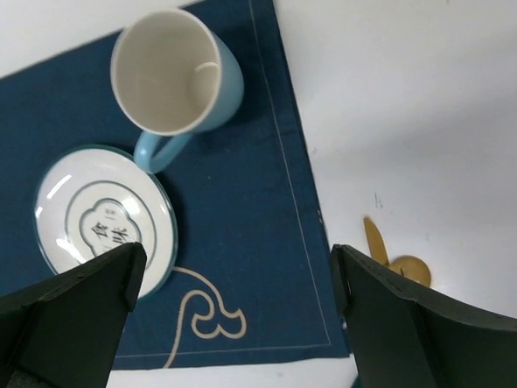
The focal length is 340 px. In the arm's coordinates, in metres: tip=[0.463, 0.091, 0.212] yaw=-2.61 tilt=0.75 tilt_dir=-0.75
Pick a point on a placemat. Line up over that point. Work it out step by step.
Placemat: pixel (246, 298)
Where the gripper would land: (297, 198)
Offset right in the image ~ -0.052 m
Offset up in the image ~ -0.109 m
Image right, in the arm's axes = (cos(yaw), sin(yaw)) = (cos(-2.61), sin(-2.61)) = (-0.862, -0.507)
Image up, in the arm's axes = (-sin(yaw), cos(yaw)) = (0.507, -0.862)
Move = offset right * image right + offset up * image up = -0.052 * (-0.862, -0.507) + (-0.109) * (0.507, -0.862) = (-0.010, 0.120) m
New position = tip + move = (0.463, 0.091) + (-0.010, 0.120) = (0.453, 0.211) m
Distance to move = sqrt((-0.010)**2 + 0.120**2) = 0.120 m
Lined up to begin with (within 0.02 m)? 0.120 >= 0.02, so no
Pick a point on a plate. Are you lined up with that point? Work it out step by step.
Plate: pixel (98, 203)
Where the gripper would land: (297, 198)
Offset right in the image ~ -0.220 m
Offset up in the image ~ -0.012 m
Image right, in the arm's axes = (cos(yaw), sin(yaw)) = (cos(-2.61), sin(-2.61)) = (-0.862, -0.507)
Image up, in the arm's axes = (-sin(yaw), cos(yaw)) = (0.507, -0.862)
Move = offset right * image right + offset up * image up = -0.220 * (-0.862, -0.507) + (-0.012) * (0.507, -0.862) = (0.184, 0.122) m
New position = tip + move = (0.463, 0.091) + (0.184, 0.122) = (0.647, 0.213) m
Distance to move = sqrt(0.184**2 + 0.122**2) = 0.221 m
Lined up (within 0.02 m)? 0.221 >= 0.02, so no
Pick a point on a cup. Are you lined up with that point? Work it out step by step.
Cup: pixel (176, 76)
Where the gripper would land: (297, 198)
Offset right in the image ~ -0.105 m
Offset up in the image ~ 0.110 m
Image right, in the arm's axes = (cos(yaw), sin(yaw)) = (cos(-2.61), sin(-2.61)) = (-0.862, -0.507)
Image up, in the arm's axes = (-sin(yaw), cos(yaw)) = (0.507, -0.862)
Move = offset right * image right + offset up * image up = -0.105 * (-0.862, -0.507) + 0.110 * (0.507, -0.862) = (0.146, -0.042) m
New position = tip + move = (0.463, 0.091) + (0.146, -0.042) = (0.609, 0.049) m
Distance to move = sqrt(0.146**2 + (-0.042)**2) = 0.152 m
Lined up (within 0.02 m)? 0.152 >= 0.02, so no
